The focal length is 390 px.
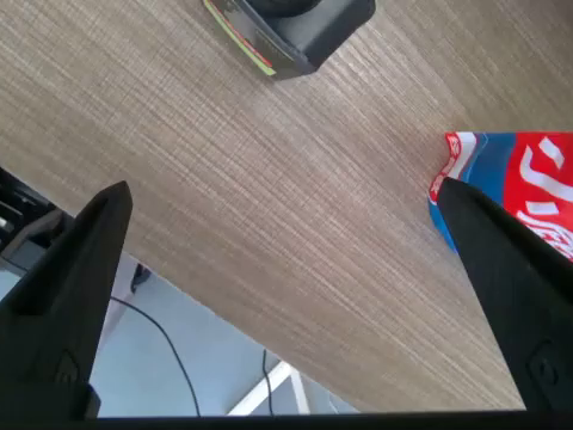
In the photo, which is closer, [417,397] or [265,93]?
[265,93]

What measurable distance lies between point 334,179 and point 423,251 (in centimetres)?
8.3

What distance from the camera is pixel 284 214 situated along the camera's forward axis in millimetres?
249

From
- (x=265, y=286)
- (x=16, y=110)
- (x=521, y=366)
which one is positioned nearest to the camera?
(x=521, y=366)

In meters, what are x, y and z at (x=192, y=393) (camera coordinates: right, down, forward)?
(-0.279, 0.532, 1.139)

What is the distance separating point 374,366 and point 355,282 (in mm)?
74

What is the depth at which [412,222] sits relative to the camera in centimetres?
26.7

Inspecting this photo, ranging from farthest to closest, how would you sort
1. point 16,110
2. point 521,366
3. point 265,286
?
point 265,286 > point 16,110 > point 521,366

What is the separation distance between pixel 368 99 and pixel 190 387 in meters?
1.122

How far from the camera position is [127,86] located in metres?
0.211

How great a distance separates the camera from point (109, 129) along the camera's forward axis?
216 millimetres

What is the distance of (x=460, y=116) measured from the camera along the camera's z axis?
0.250 m

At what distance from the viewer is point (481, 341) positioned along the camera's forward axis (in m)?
0.308

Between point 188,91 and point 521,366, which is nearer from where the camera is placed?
point 521,366

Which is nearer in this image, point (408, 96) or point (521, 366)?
point (521, 366)

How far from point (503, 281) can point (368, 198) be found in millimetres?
161

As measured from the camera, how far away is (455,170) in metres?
0.239

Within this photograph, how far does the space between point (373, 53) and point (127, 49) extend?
0.139 meters

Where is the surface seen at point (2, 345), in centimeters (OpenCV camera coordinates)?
(-4.9, 2.3, 6.3)

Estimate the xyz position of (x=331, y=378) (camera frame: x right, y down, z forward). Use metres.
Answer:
(0.033, 0.122, 0.295)

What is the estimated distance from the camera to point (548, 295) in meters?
0.082

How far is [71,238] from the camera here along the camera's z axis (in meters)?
0.089

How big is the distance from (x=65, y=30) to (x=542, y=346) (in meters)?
0.240
